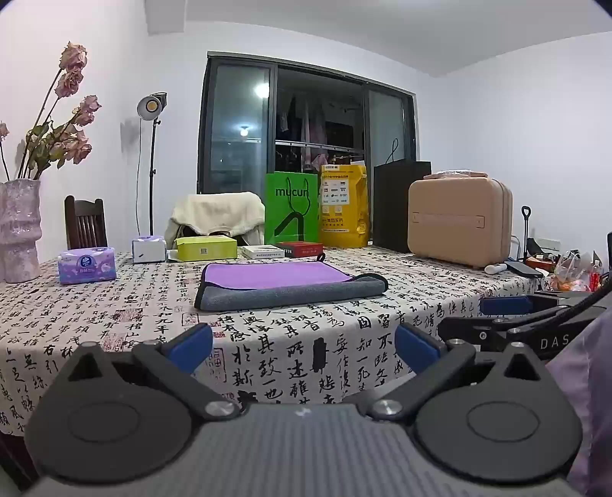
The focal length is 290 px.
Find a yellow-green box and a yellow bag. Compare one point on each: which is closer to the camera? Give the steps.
Yellow-green box: pixel (206, 247), depth ≈ 76.0 cm
Yellow bag: pixel (344, 206), depth ≈ 103.1 cm
Depths: 76.0 < 103.1
Answer: yellow-green box
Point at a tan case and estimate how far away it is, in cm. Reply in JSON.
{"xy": [459, 223], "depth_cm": 67.6}
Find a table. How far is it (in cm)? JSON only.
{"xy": [114, 328], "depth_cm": 28.5}
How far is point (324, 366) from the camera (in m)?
0.326
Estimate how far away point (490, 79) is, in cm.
228.2
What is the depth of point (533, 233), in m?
2.140
